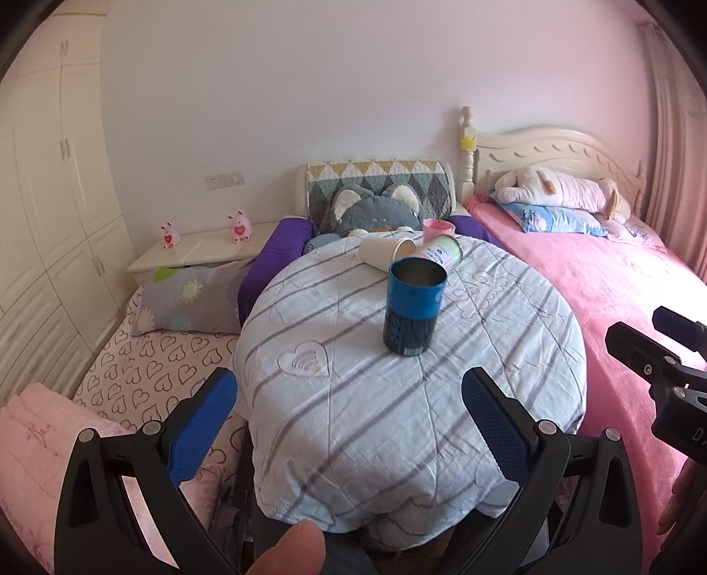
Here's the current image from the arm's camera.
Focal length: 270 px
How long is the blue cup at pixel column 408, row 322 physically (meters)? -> About 0.121 m
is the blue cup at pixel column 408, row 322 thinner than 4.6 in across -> Yes
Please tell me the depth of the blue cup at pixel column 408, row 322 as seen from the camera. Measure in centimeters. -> About 30.2 cm
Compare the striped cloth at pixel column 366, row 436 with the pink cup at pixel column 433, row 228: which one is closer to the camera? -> The striped cloth
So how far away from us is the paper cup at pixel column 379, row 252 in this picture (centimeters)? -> About 47.5 cm
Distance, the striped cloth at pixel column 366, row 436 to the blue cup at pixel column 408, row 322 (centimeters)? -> About 13.4 cm
